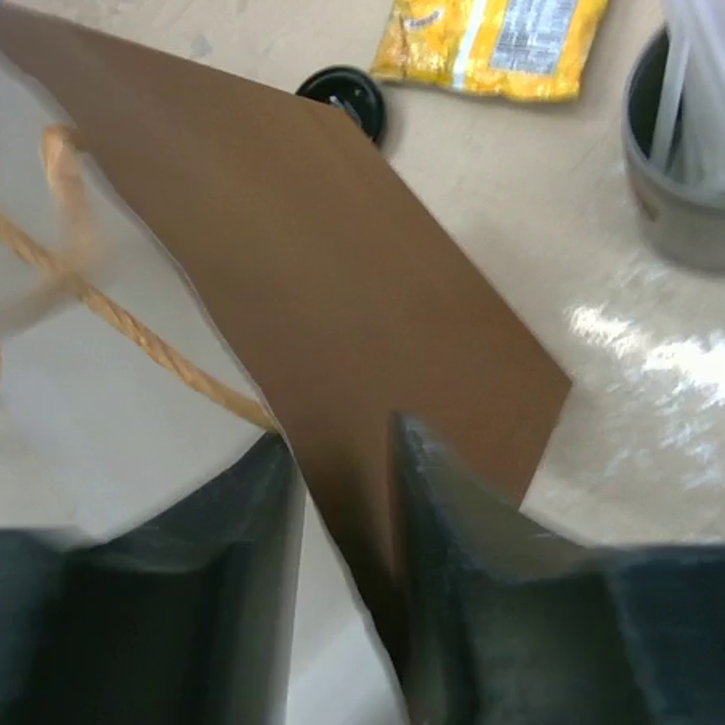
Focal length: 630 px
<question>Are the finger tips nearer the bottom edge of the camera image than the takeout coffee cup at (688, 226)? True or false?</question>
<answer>True.</answer>
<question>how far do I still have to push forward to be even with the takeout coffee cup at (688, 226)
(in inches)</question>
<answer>~6.8 inches.</answer>
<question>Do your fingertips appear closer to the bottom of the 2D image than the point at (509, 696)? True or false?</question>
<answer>False.</answer>
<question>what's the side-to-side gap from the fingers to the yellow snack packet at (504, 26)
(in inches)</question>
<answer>Right by 4.4 inches.</answer>
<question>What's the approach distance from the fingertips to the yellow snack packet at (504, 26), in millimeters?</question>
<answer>~392 millimeters.</answer>
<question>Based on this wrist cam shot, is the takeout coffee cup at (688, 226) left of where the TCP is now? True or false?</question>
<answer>False.</answer>
